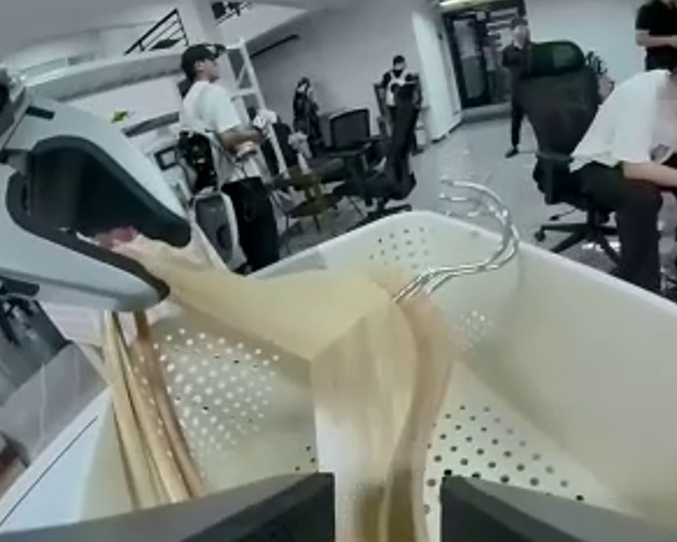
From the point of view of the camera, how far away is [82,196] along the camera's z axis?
0.19 meters

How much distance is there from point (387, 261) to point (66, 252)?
22.0 cm

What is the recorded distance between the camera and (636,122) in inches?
41.09

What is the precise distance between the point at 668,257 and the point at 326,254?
6.528 feet

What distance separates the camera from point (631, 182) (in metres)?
1.07

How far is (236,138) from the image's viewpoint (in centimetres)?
206.1

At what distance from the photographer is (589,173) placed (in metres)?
1.27

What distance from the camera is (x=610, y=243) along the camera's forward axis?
1639 mm

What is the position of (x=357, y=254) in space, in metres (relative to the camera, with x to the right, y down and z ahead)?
(0.015, -0.013, 0.286)

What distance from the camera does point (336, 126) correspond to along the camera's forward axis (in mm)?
3826

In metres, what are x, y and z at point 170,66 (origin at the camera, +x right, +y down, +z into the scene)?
(-1.507, -1.816, 2.851)

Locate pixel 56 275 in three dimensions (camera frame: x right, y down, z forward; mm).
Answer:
(-137, 0, 152)

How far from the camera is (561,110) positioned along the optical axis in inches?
63.32

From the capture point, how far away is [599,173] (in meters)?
1.22
